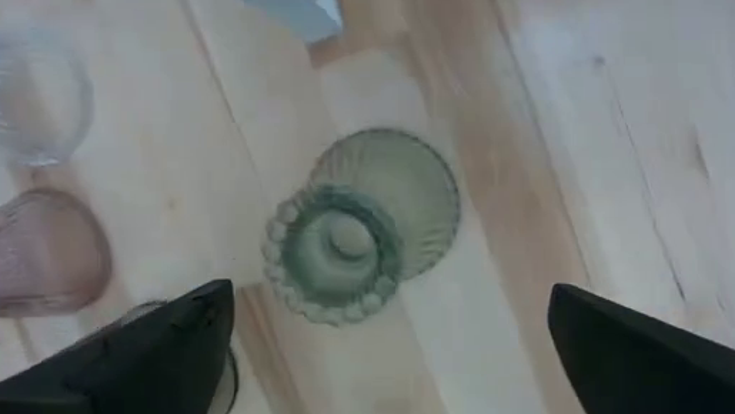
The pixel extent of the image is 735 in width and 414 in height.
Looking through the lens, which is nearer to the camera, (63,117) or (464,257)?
(464,257)

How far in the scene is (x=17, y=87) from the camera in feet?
0.767

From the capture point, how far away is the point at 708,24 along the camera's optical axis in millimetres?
180

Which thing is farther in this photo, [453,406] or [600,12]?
[453,406]

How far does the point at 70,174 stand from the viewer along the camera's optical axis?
0.237 metres

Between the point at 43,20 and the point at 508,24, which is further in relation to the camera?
the point at 43,20

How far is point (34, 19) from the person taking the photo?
227 millimetres

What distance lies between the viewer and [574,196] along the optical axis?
7.72 inches

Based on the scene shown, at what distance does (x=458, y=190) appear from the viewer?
204 mm

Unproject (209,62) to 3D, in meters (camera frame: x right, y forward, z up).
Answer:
(-0.075, 0.215, 0.068)

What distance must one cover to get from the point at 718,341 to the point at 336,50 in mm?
204

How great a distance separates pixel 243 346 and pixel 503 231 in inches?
5.51

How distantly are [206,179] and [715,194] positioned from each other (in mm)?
221

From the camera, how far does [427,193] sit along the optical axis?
0.672 feet

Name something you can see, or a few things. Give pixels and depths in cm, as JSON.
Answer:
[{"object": "greenish holder", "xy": [357, 227], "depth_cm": 12.8}]

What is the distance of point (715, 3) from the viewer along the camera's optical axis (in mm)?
179

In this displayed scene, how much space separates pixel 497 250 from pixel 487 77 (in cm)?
7.4

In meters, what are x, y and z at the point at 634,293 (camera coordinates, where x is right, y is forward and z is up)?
(0.113, 0.197, -0.037)
